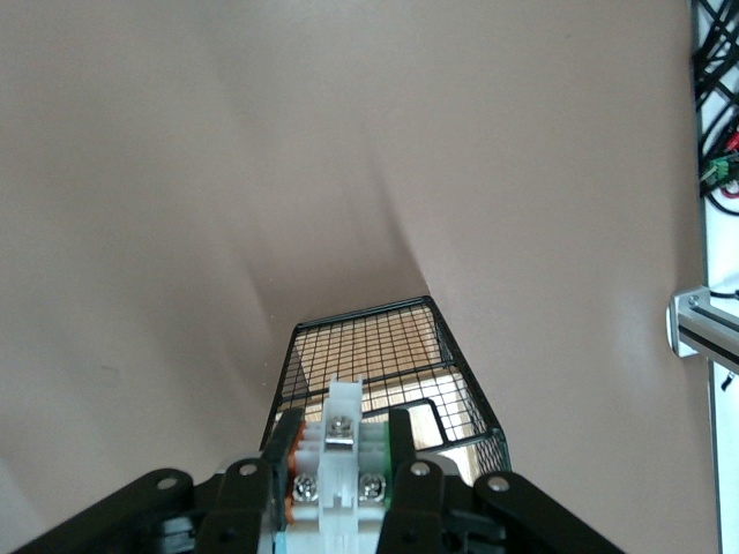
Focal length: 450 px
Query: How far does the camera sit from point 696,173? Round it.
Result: ~0.48 meters
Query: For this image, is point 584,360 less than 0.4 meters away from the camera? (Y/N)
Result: N
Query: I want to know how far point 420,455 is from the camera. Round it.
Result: ~0.14 meters
